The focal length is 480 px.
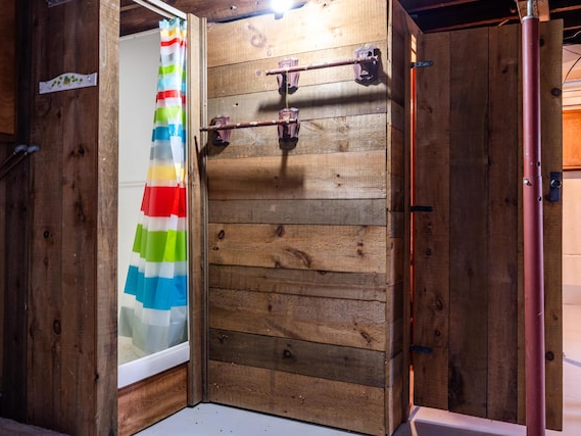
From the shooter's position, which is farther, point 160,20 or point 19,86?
point 160,20

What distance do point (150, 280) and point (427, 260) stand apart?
4.36 feet

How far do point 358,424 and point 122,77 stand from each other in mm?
2330

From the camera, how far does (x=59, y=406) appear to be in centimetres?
190

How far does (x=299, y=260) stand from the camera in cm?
226

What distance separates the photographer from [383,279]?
2.07m

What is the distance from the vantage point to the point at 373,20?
6.86 ft

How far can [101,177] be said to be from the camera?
6.05ft

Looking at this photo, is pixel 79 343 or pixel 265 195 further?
pixel 265 195

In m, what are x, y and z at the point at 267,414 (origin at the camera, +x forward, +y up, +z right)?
(2.32, -0.95, -0.11)

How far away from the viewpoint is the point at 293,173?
2.28 meters

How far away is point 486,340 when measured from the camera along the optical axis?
2.15 meters

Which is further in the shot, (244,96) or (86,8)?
(244,96)

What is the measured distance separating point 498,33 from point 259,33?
1.11 metres

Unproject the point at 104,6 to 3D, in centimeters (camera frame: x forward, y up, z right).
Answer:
(186, 82, -72)

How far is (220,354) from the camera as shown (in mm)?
2454

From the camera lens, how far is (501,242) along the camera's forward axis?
2130mm

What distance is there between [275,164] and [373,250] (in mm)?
633

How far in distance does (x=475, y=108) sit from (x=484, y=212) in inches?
18.7

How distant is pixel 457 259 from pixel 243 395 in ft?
4.05

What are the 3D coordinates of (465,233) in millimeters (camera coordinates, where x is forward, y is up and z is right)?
(2192, -70, 799)
